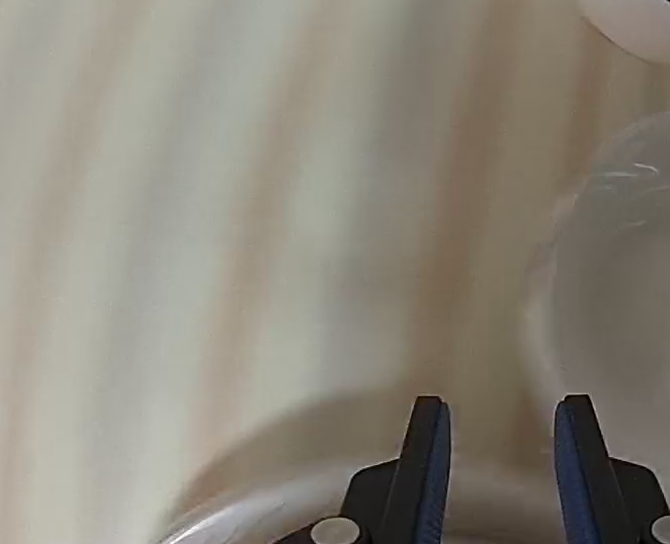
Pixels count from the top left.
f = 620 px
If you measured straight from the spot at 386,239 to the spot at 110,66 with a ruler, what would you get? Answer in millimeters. 118 mm
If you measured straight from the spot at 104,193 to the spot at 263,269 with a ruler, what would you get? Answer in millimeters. 62 mm
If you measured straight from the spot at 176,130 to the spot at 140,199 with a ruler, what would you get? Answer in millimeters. 26 mm
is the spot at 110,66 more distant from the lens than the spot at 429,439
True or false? true
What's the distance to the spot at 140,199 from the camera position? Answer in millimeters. 199 mm
